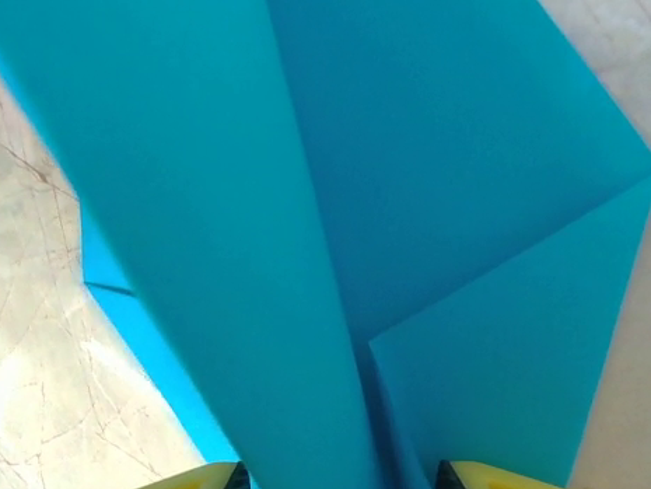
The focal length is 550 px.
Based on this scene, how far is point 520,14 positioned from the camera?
7.4cm

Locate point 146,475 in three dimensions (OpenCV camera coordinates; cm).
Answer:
(-4.2, 5.4, 12.6)

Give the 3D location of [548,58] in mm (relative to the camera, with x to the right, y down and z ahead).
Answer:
(30, -25, 74)

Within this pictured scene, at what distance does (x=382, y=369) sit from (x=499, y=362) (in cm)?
1.8

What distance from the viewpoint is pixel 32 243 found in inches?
4.90

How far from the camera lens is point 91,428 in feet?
0.43

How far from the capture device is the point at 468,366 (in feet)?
0.28

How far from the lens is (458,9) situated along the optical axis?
77 mm

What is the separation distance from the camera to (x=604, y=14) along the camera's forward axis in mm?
71

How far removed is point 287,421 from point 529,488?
3.7 cm

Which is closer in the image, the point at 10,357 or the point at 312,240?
the point at 312,240

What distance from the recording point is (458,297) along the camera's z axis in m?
0.08

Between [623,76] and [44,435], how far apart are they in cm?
14.8

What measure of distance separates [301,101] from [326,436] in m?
0.05

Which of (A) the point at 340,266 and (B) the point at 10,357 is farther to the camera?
(B) the point at 10,357

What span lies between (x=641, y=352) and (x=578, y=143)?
0.03 metres

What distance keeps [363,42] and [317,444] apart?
0.189 feet

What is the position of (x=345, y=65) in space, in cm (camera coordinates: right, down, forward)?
(0.3, -2.7, 8.5)

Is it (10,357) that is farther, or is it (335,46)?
(10,357)

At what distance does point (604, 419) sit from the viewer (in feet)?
0.26

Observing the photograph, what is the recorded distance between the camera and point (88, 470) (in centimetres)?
13.5
